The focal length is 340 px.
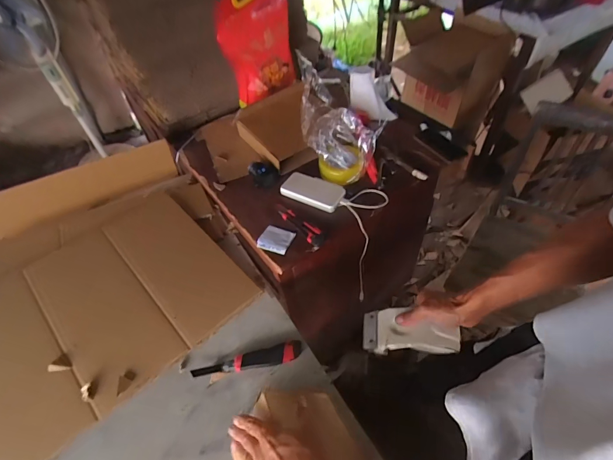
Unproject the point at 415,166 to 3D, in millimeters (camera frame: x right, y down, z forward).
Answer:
(314, -184, 983)

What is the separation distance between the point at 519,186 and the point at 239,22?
5.186 feet

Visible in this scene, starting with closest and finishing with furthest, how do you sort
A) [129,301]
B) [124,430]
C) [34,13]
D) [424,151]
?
[124,430] → [129,301] → [424,151] → [34,13]

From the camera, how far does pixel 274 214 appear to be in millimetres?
906

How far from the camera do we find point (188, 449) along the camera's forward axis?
2.038 feet

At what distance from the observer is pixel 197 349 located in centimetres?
74.1

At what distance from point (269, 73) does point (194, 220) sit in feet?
1.844

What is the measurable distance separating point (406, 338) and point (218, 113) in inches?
40.09

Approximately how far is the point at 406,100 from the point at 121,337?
1.984 meters

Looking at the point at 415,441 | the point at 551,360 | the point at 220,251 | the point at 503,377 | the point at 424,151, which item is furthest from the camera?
the point at 415,441

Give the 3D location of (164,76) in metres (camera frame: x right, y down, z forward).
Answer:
(-0.459, -0.495, 1.115)

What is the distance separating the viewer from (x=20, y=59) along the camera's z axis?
5.704 ft

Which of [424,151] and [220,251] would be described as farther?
[424,151]

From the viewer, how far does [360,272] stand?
40.25 inches

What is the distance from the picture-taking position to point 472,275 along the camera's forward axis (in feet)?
3.937

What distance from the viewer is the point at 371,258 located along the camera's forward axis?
3.562 feet

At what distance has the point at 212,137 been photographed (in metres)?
1.171

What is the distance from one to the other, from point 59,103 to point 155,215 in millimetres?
1713

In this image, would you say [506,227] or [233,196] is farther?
[506,227]

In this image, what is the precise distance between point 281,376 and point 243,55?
941 millimetres

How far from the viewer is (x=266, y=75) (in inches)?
45.18

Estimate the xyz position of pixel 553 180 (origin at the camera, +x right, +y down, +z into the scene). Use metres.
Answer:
(1.251, -0.253, 1.713)

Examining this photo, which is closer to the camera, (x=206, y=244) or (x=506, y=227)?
(x=206, y=244)
